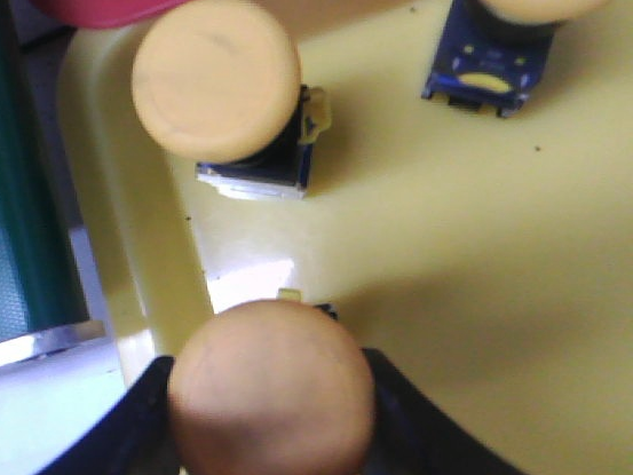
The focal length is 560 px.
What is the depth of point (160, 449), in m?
0.09
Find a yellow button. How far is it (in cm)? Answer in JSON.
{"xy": [216, 64], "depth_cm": 12.3}
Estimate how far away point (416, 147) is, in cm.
19.0
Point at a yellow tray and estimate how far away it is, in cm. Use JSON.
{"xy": [466, 238], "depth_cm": 18.3}
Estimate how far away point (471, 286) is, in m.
0.18
